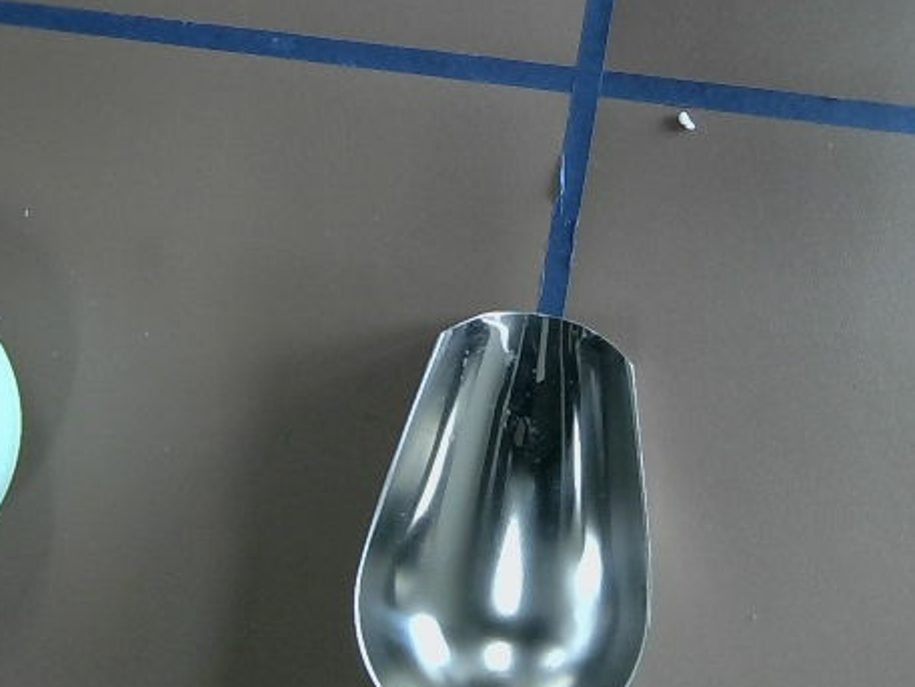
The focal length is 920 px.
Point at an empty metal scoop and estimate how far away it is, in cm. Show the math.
Pixel: (505, 559)
Edge pixels: (378, 497), (649, 577)
Apparent size = √((649 - 378)² + (577 - 497)²) = 283 px
Real size ≈ 9.8 cm
Distance from the camera = focal length × real size / apparent size = 920 × 9.8 / 283 = 31.9 cm
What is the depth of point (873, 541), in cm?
33.1
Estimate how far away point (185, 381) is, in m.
0.36
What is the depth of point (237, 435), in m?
0.36
